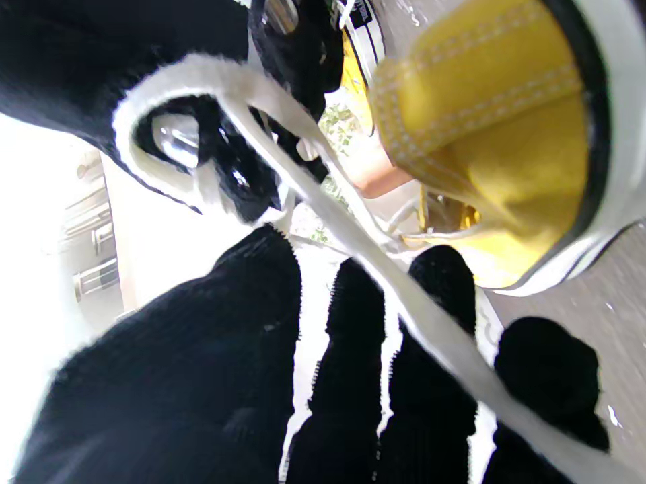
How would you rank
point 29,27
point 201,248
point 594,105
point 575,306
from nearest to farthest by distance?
1. point 594,105
2. point 29,27
3. point 575,306
4. point 201,248

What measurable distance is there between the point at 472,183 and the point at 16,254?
0.97 meters

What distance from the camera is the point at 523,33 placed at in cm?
6.7

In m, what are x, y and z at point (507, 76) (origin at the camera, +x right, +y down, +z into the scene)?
(0.033, -0.030, 0.067)

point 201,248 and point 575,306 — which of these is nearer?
point 575,306

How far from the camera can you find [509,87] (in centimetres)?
6.7

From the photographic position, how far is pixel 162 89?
0.310ft

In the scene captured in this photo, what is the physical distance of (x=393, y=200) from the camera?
572 millimetres

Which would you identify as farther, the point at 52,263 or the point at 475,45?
the point at 52,263

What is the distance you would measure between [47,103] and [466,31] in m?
0.10

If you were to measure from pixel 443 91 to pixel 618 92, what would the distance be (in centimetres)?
2.9

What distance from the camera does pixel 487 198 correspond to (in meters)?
0.08

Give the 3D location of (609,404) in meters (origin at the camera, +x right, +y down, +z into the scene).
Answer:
(0.166, 0.094, 0.202)

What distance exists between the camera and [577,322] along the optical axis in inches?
7.73

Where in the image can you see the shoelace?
(432, 323)

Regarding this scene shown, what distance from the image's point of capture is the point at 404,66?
7.6cm

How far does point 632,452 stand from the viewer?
20.2 centimetres

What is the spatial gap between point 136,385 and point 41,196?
941 millimetres
